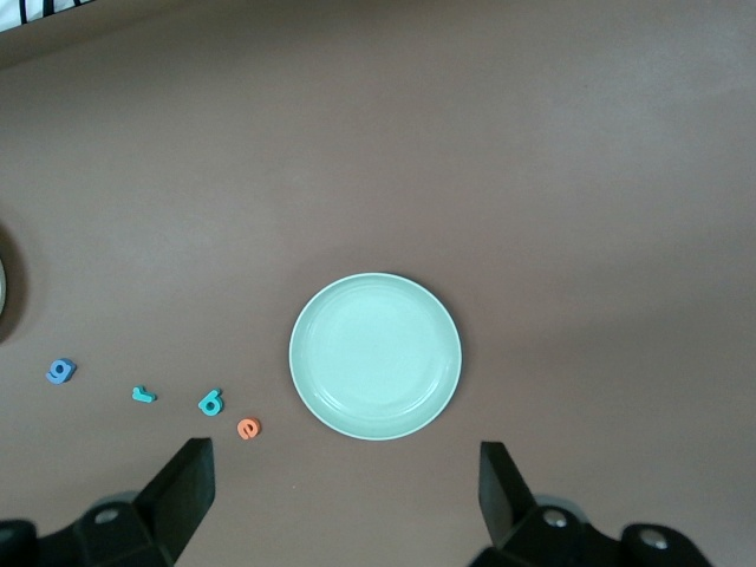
Query: how far sideways is the green plate at pixel 373,347 from the tool tip
Use inches. Format: JSON Positive means right.
Result: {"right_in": 0.2}
Query: Would moving the gripper 7 inches in its pointing direction leave it still before the green plate at pixel 373,347? Format: JSON
Result: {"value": true}
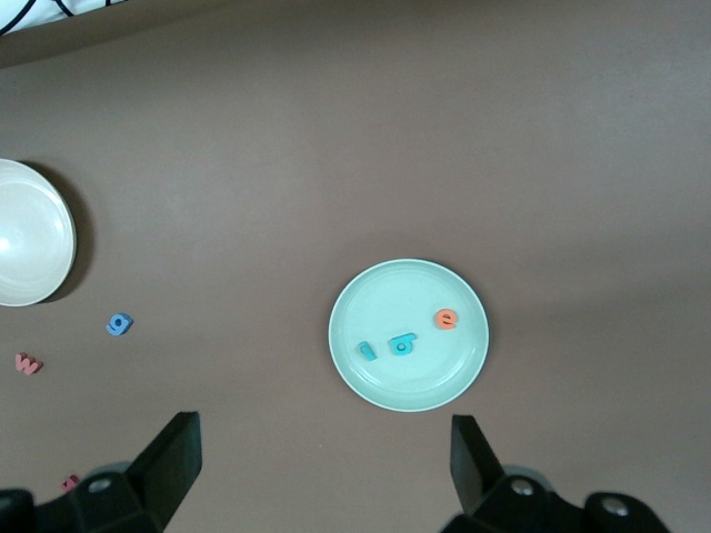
Query: how far sideways is the blue plate at pixel 406,363 from the tool tip
Use inches. Format: JSON Count right as positive.
Result: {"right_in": 3.0}
Query: Would moving the gripper 6.3 inches in its pointing direction leave it still before the blue plate at pixel 406,363? Format: JSON
Result: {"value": true}
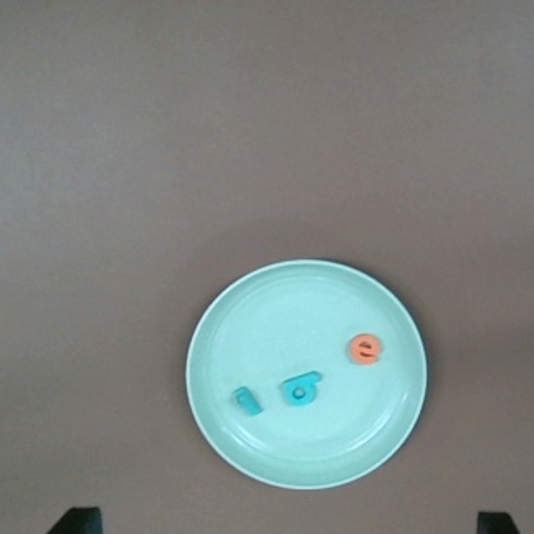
Query: Would moving the gripper 7.8 inches in its pointing direction leave it still before the blue plate at pixel 306,357? Format: JSON
Result: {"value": true}
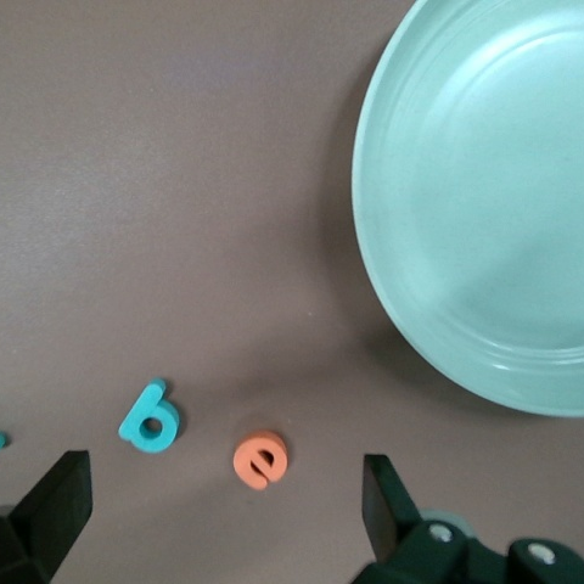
Query: Would moving the gripper 0.8 inches in its pointing direction leave it still before the green plate at pixel 500,157? Format: JSON
Result: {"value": true}
